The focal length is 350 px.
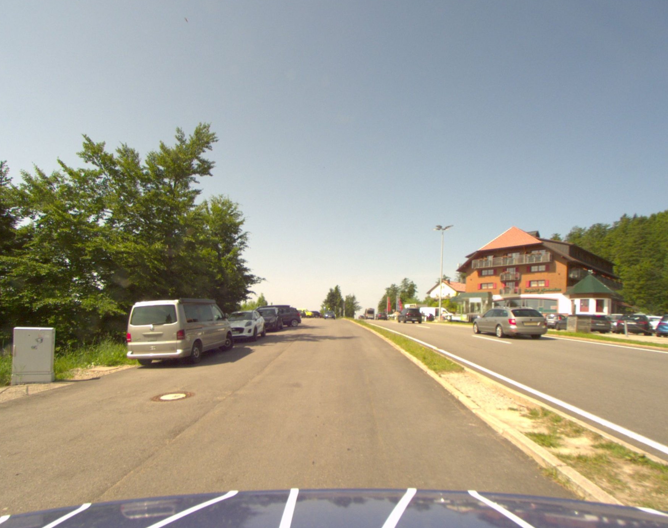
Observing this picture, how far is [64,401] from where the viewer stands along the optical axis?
618cm

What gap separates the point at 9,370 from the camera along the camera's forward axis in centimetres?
690

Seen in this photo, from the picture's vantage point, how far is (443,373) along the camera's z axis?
26.9 feet

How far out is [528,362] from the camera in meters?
10.1

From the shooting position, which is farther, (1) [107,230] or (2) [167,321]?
(1) [107,230]

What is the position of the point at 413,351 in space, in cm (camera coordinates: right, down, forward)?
(260, 297, 1171)

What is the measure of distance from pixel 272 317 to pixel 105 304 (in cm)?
1172

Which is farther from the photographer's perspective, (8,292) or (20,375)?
(8,292)

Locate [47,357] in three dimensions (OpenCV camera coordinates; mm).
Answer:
(-6782, 2165, 7230)

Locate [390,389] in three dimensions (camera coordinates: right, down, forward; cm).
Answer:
(111, 256, 695)

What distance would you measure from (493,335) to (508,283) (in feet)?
202

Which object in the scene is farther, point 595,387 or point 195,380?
point 195,380

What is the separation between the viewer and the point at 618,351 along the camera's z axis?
12.9m

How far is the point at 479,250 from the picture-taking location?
77.8 meters

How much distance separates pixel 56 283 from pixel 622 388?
60.6 ft

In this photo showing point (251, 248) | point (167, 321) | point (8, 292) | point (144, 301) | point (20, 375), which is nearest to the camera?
point (20, 375)

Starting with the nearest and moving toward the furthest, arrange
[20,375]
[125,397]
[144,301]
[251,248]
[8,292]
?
[125,397], [20,375], [8,292], [144,301], [251,248]

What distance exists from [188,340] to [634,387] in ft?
33.6

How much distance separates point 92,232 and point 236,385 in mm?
8763

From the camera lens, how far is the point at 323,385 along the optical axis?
24.0ft

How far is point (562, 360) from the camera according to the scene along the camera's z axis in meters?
10.6

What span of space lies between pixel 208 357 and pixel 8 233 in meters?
8.80

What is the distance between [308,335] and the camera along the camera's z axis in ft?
63.2
